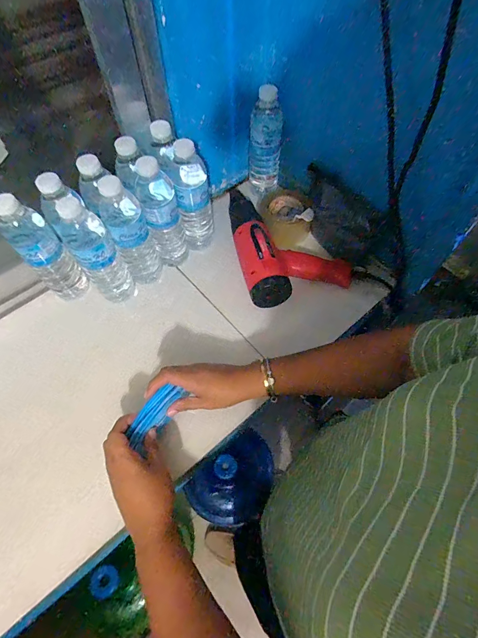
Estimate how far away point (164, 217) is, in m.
0.536
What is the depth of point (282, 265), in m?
0.582
